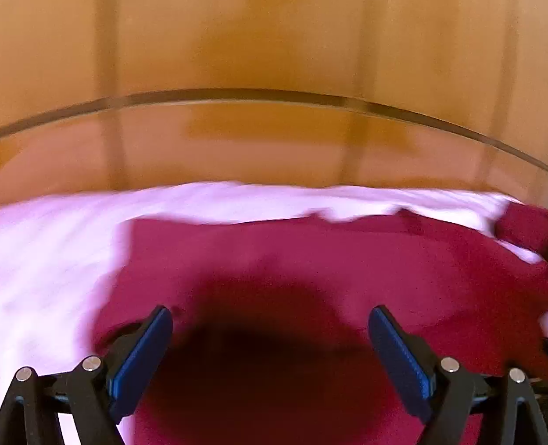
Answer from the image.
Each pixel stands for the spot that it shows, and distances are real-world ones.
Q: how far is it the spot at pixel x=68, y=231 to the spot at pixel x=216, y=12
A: approx 31.4 cm
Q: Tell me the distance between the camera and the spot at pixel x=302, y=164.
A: It's about 39.9 cm away.
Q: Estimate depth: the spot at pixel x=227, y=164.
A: About 37.9 cm from the camera.
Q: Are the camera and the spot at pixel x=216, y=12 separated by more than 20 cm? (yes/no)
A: Yes
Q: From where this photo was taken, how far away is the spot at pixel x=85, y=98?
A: Roughly 27.9 cm.
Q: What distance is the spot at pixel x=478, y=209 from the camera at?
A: The spot at pixel x=478, y=209 sits about 38.4 cm away.
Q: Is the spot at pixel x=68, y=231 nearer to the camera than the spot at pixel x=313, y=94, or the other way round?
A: The spot at pixel x=68, y=231, I think.
